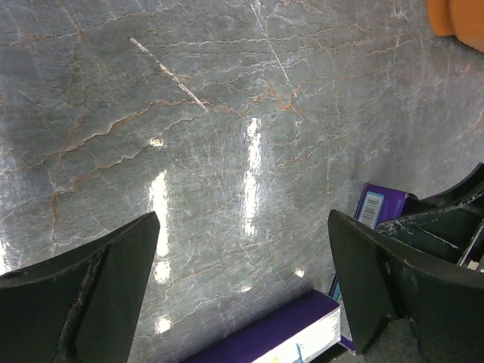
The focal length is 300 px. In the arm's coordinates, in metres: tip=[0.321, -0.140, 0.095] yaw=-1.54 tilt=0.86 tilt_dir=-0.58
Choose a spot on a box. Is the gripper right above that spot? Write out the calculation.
Box: at (382, 203)
Spot straight below the gripper: (179, 187)
Error right in the image ≈ 0.239 m
Error up in the image ≈ -0.046 m
Image right, in the arm's axes = (cos(yaw), sin(yaw)) = (cos(-1.54), sin(-1.54)) = (0.031, -1.000)
Image up, in the arm's axes = (-sin(yaw), cos(yaw)) = (1.000, 0.031)
Move = error right × image right + error up × image up = 0.239 × (0.031, -1.000) + (-0.046) × (1.000, 0.031) = (-0.039, -0.240) m
New position = tip + move = (0.321, -0.140) + (-0.039, -0.240) = (0.282, -0.380) m
Length of the move = √((-0.039)² + (-0.240)²) = 0.243 m
Lined up (within 0.02 m)? 0.243 ≥ 0.02, so no
